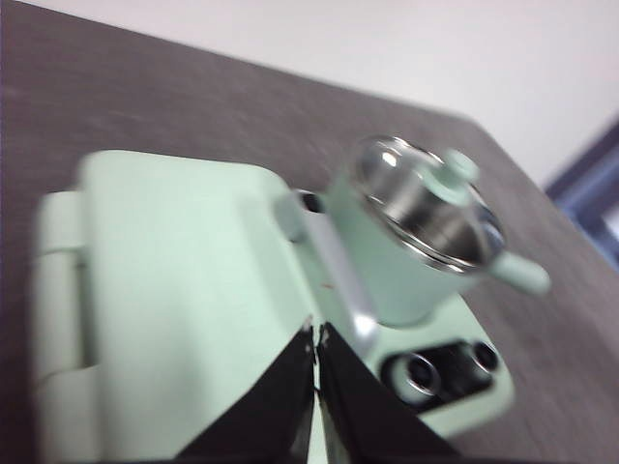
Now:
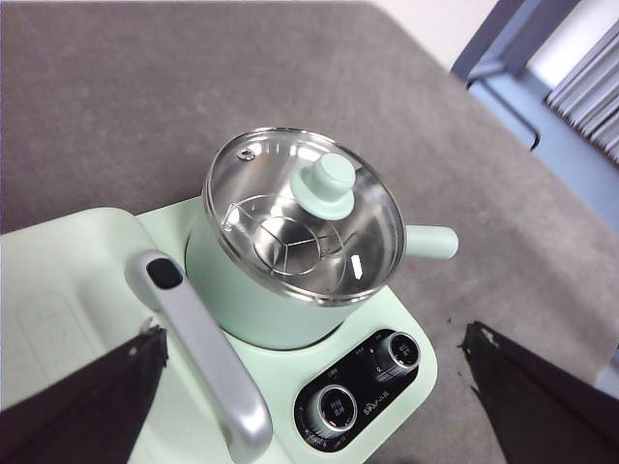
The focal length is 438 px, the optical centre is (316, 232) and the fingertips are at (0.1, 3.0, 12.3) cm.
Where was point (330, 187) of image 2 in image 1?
[456, 173]
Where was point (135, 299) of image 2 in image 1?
[274, 229]
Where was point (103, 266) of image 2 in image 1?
[256, 199]
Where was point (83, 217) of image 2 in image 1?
[245, 166]
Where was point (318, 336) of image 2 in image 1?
[410, 317]
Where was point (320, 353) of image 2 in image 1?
[407, 337]
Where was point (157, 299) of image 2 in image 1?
[302, 219]
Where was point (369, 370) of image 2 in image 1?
[449, 367]
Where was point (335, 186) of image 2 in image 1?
[459, 174]
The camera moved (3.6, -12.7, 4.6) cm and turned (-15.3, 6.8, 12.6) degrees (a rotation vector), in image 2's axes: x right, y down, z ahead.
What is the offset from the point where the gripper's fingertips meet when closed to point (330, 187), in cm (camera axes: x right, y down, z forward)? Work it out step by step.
Same point in image 1: (456, 173)
Lens distortion: small
Corrected for the turn = (456, 173) rotated by (15.3, -6.8, -12.6) degrees = (380, 25)
Shift in y = 25 - 187 = -162 px
Pixels from centre = 25 - 232 = -207 px
Depth = (focal length * move down - pixels from centre * move ahead) / shift = (438 * (-12.7) - (-207) * 4.6) / (-162) = (-5562.6 - (-952.2)) / (-162) = -4610.4 / (-162) = 28.5 cm
Right of the camera = (x - centre x) * depth / focal length = (330 - 316) * 28.5 / 438 = 0.9 cm
Down from the camera = (y - centre y) * depth / focal length = (187 - 232) * 28.5 / 438 = -2.9 cm
From the fingertips = (right, down, depth) - fingertips = (0.9, -2.9, 28.5) - (0.1, 3.0, 12.3) = (0.8, -5.9, 16.2) cm
Between the fingers? no
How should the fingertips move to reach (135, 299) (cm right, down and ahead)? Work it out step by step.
Same point in image 1: (274, 229)
Lens distortion: small
Corrected for the turn = (274, 229) rotated by (15.3, -6.8, -12.6) degrees = (205, 125)
Shift in y = 125 - 299 = -174 px
Pixels from centre = 125 - 232 = -107 px
Depth = (focal length * move down - pixels from centre * move ahead) / shift = (438 * (-12.7) - (-107) * 4.6) / (-174) = (-5562.6 - (-492.2)) / (-174) = -5070.4 / (-174) = 29.1 cm
Right of the camera = (x - centre x) * depth / focal length = (135 - 316) * 29.1 / 438 = -12.0 cm
Down from the camera = (y - centre y) * depth / focal length = (299 - 232) * 29.1 / 438 = 4.5 cm
From the fingertips = (right, down, depth) - fingertips = (-12.0, 4.5, 29.1) - (0.1, 3.0, 12.3) = (-12.1, 1.5, 16.8) cm
Between the fingers? no
